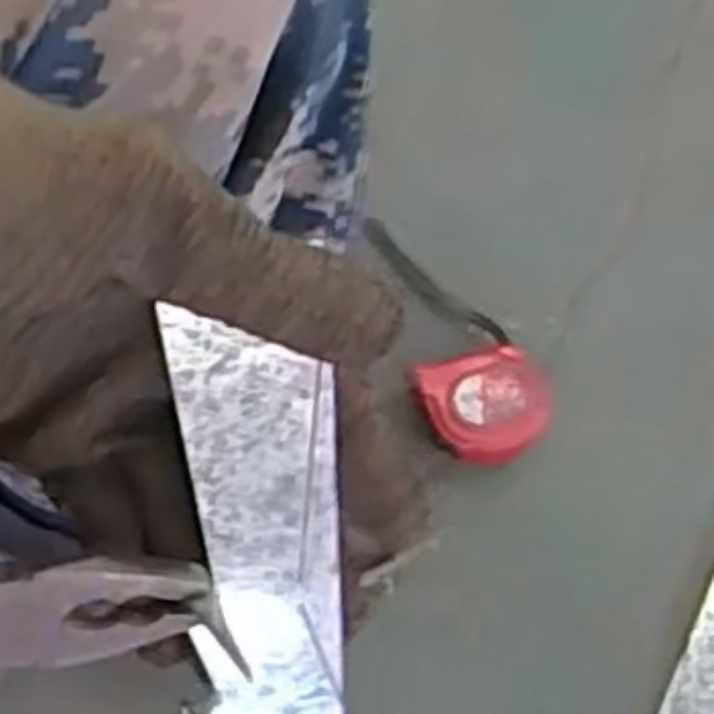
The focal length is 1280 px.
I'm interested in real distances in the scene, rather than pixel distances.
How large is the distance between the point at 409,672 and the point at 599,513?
14.5cm

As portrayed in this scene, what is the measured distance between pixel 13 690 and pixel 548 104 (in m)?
0.49

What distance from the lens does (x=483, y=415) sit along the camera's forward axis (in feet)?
2.44

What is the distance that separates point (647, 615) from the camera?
73.2cm

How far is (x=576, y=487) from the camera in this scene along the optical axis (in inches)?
30.03

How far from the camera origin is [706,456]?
77.4 cm

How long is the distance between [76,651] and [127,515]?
0.05m

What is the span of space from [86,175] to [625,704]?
52.5 cm

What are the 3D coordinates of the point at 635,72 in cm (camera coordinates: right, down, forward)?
(18.2, -18.6, 86.3)

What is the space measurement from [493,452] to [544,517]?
0.168ft

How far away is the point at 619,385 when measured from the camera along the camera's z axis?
2.593 feet

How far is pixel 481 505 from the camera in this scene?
75.4 cm

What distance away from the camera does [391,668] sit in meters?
0.72

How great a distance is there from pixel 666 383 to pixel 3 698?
1.409 feet

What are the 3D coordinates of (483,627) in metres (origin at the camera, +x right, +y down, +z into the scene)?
(0.071, 0.153, 0.729)

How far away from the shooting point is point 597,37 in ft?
2.85

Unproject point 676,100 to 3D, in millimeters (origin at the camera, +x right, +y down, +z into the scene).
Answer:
(207, -167, 859)

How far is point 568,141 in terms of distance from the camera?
837 millimetres
